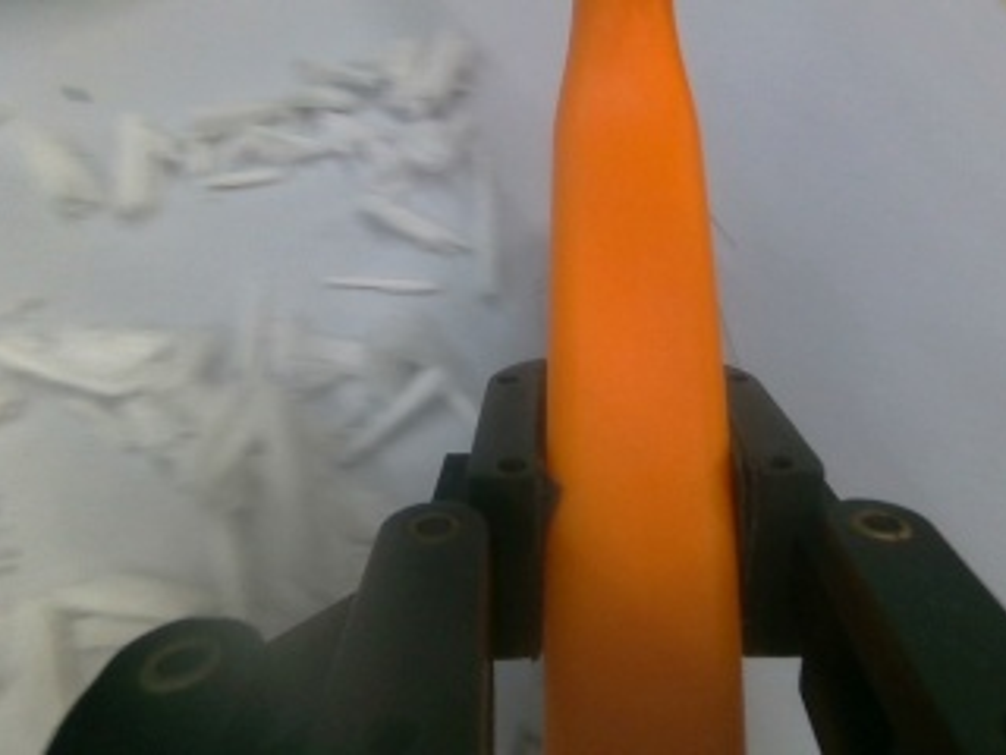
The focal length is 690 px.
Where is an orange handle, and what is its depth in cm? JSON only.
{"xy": [639, 558], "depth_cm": 7.6}
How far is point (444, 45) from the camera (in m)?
0.18
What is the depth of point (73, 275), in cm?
15.4
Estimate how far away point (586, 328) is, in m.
0.09
